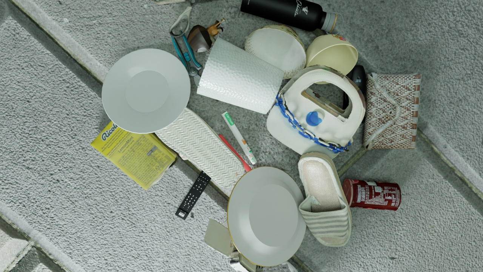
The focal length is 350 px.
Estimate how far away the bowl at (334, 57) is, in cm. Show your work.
Edges: (306, 54), (358, 54)
Real size: about 11.7 cm
Apparent size = 358 - 306 = 52 px
Depth = focal length * real size / apparent size = 350 * 11.7 / 52 = 78.7 cm
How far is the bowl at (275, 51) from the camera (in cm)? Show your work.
Edges: (253, 31), (303, 68)
Real size: about 13.9 cm
Apparent size = sqrt((303 - 253)^2 + (68 - 31)^2) = 62 px
Depth = focal length * real size / apparent size = 350 * 13.9 / 62 = 78.5 cm
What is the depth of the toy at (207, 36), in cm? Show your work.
Edges: (187, 39), (223, 30)
Real size: about 8.4 cm
Apparent size = sqrt((223 - 187)^2 + (39 - 30)^2) = 37 px
Depth = focal length * real size / apparent size = 350 * 8.4 / 37 = 79.5 cm
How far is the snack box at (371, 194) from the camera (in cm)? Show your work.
Edges: (343, 191), (401, 196)
Real size: about 14.0 cm
Apparent size = sqrt((401 - 343)^2 + (196 - 191)^2) = 58 px
Depth = focal length * real size / apparent size = 350 * 14.0 / 58 = 84.5 cm
